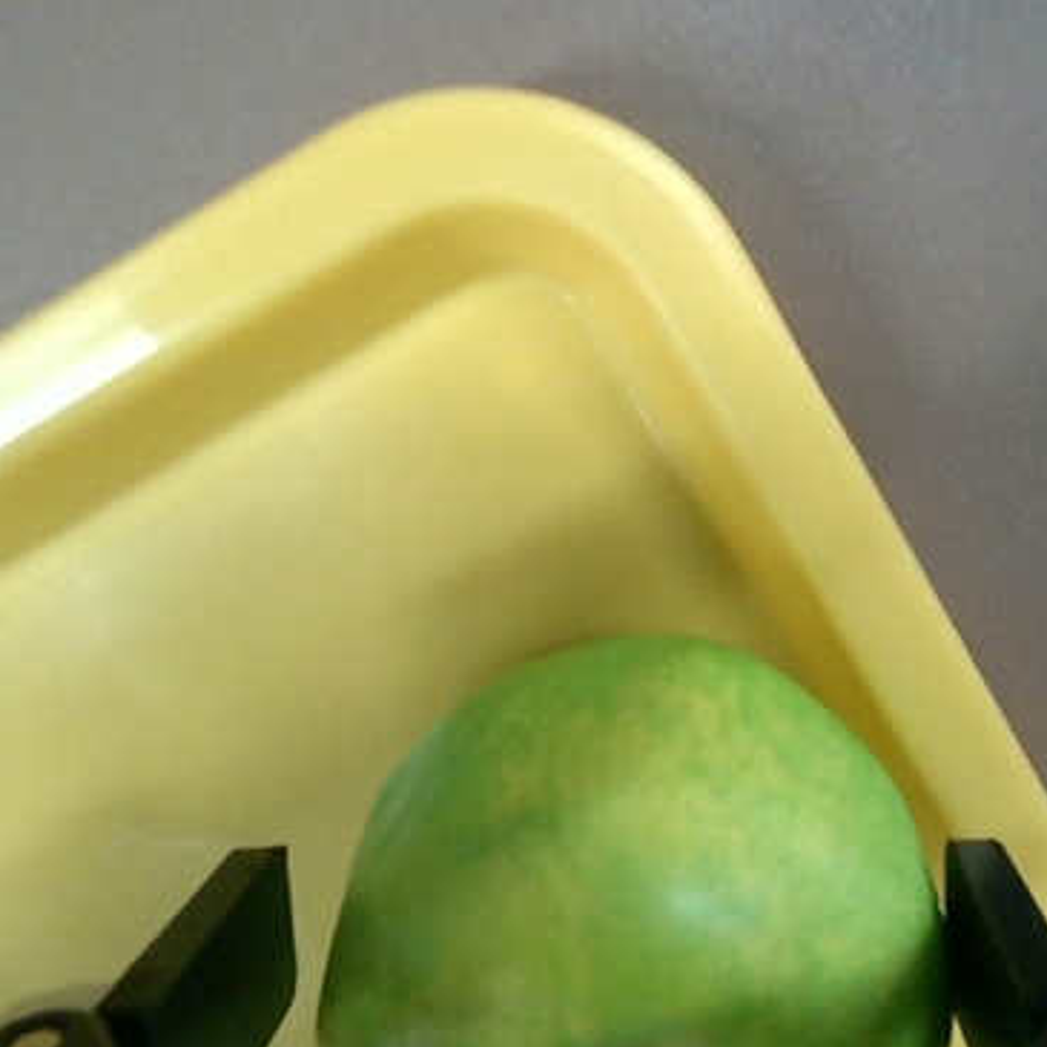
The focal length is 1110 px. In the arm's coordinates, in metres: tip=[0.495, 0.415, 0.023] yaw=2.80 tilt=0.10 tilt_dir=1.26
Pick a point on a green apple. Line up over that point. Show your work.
Green apple: pixel (643, 916)
Where the gripper would land: (619, 864)
Offset right in the picture ≈ 0.006 m
Offset up in the picture ≈ 0.023 m (measured parallel to the ground, though from here the point appears below the landing spot)
Picture right, in the arm's axes = (cos(yaw), sin(yaw)) = (cos(2.80), sin(2.80)) = (-0.942, 0.335)
Picture up, in the arm's axes = (-sin(yaw), cos(yaw)) = (-0.335, -0.942)
Move = offset right · picture right + offset up · picture up = 0.006 · (-0.942, 0.335) + 0.023 · (-0.335, -0.942) = (-0.013, -0.020) m
Goal = tip + move = (0.495, 0.415) + (-0.013, -0.020) = (0.482, 0.395) m
Length of the move = √((-0.013)² + (-0.020)²) = 0.024 m
Lined up before the move (within 0.02 m)? 0.024 ≥ 0.02, so no
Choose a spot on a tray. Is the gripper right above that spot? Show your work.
Tray: pixel (460, 400)
Where the gripper would land: (619, 864)
Offset right in the picture ≈ -0.024 m
Offset up in the picture ≈ 0.067 m
Picture right, in the arm's axes = (cos(yaw), sin(yaw)) = (cos(2.80), sin(2.80)) = (-0.942, 0.335)
Picture up, in the arm's axes = (-sin(yaw), cos(yaw)) = (-0.335, -0.942)
Move = offset right · picture right + offset up · picture up = -0.024 · (-0.942, 0.335) + 0.067 · (-0.335, -0.942) = (0.000, -0.071) m
Goal = tip + move = (0.495, 0.415) + (0.000, -0.071) = (0.495, 0.344) m
Length of the move = √(0.000² + (-0.071)²) = 0.071 m
Lined up (within 0.02 m)? 0.071 ≥ 0.02, so no
